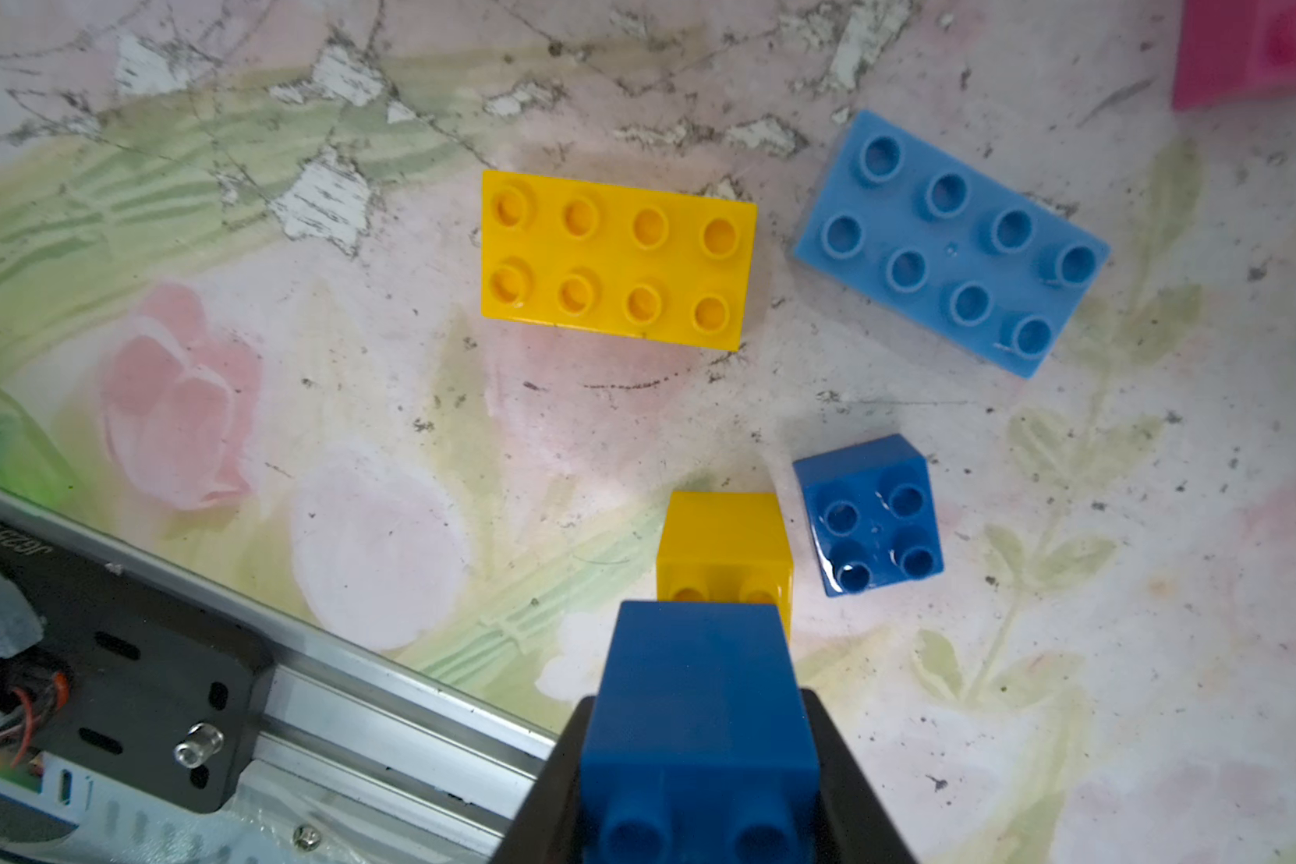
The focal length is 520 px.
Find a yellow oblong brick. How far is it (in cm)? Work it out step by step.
Location: (620, 257)
Edges: (482, 243), (748, 278)
Apparent size = √((748 − 482)² + (278 − 243)²) = 268 px
Physical size ≈ 6.3 cm
Depth = focal length × physical size ÷ apparent size = 520 × 6.3 ÷ 268 = 12.2 cm
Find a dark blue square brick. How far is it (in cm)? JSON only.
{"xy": [872, 513], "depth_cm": 13.5}
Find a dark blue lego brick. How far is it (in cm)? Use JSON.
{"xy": [697, 681], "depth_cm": 8.5}
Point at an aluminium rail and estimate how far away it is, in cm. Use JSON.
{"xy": [370, 720], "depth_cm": 18.6}
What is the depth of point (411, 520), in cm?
16.5
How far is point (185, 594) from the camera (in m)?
0.176
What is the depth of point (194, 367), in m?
0.156
